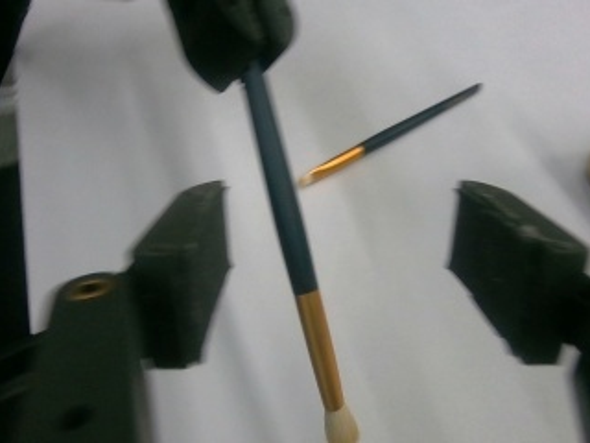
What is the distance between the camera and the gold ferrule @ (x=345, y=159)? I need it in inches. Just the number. 9.0
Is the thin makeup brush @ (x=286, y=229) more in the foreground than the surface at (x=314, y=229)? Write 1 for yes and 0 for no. 1
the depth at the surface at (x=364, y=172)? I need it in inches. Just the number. 9.1
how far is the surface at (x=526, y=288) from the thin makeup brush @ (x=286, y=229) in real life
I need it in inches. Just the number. 2.3
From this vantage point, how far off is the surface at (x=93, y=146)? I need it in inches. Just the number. 9.2
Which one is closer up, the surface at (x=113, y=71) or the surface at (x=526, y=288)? surface at (x=526, y=288)
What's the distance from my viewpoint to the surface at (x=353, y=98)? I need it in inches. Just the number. 10.3
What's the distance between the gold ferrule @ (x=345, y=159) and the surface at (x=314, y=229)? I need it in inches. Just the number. 1.8
